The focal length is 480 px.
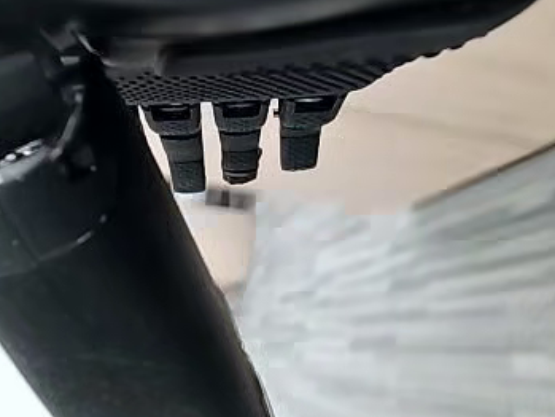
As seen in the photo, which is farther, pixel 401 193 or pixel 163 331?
pixel 401 193

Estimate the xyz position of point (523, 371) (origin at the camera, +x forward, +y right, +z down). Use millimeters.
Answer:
(958, 430, 295)

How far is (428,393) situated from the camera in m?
1.171

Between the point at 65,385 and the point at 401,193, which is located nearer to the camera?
the point at 65,385

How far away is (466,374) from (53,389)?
1.139 meters

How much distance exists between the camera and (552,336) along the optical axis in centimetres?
92.1

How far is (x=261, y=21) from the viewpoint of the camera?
0.058m

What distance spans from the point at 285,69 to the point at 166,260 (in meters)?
0.031

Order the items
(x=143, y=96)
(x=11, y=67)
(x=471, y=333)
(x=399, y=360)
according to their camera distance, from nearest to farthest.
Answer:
(x=11, y=67), (x=143, y=96), (x=471, y=333), (x=399, y=360)

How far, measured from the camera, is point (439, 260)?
1198mm

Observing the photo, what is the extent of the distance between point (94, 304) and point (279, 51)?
1.58 inches

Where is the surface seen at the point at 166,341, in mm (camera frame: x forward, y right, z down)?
(65, -16, 18)

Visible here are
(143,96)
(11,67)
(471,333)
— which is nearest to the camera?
(11,67)

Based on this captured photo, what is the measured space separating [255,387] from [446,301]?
45.12 inches

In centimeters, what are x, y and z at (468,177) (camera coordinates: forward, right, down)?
(105.9, 36.7, -5.9)

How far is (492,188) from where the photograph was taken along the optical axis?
3.558ft

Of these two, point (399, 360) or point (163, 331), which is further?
point (399, 360)

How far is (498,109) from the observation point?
0.819m

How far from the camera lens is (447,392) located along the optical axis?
111.5 centimetres

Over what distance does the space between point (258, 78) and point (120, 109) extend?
0.022 meters

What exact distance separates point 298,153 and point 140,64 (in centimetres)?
9.6

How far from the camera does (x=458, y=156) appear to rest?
3.158 ft

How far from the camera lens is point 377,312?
4.555ft
